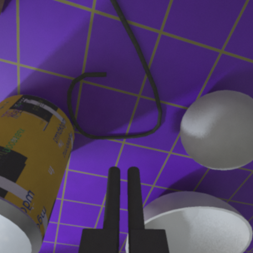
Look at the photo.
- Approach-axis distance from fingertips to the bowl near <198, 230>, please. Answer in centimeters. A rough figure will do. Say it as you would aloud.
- three centimetres
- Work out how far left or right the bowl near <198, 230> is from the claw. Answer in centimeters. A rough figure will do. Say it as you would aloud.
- ten centimetres to the right
